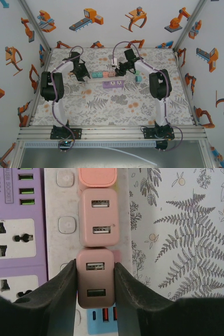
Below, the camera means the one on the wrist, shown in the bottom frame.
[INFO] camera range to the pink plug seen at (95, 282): 0.130 m
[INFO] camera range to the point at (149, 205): 0.216 m
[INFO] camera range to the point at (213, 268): 0.236 m
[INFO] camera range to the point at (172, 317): 0.040 m
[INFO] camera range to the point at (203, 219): 0.230 m
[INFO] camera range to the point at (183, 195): 0.224 m
